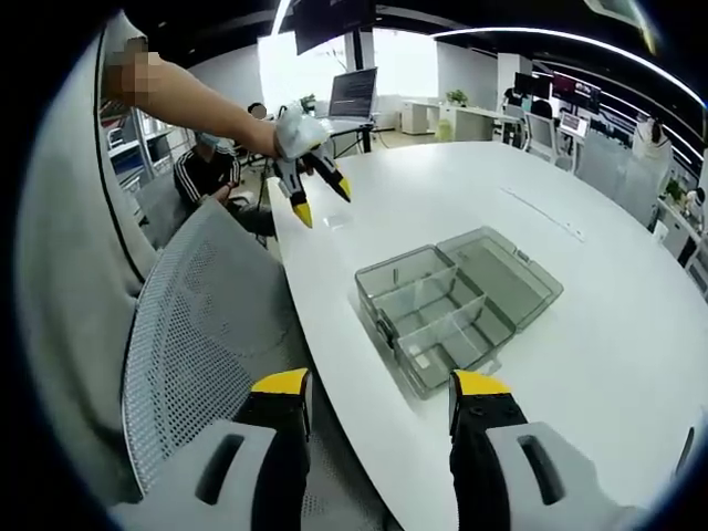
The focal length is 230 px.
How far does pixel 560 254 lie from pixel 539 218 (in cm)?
13.4

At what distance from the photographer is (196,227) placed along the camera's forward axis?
0.224 meters

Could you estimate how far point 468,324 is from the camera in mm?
264

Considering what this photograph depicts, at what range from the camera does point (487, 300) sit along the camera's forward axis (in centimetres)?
23.5

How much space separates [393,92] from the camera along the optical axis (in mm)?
3733

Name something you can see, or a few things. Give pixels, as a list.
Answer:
- mesh chair (200,332)
- clear box (457,304)

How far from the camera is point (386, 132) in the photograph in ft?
14.193

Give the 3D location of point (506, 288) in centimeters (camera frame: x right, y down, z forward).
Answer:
(17.5, 2.5, 26.9)

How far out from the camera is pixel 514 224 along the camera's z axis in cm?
42.1

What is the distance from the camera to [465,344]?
0.809ft

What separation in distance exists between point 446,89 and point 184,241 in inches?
226.02

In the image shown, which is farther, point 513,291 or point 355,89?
point 355,89

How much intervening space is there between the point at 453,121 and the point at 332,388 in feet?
13.728

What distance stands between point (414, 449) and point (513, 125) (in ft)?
14.489

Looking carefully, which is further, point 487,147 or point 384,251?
point 487,147

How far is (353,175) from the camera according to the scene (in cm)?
64.3

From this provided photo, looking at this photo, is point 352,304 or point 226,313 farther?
point 352,304

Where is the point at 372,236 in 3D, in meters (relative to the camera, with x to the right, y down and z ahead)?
(0.000, -0.058, 0.413)
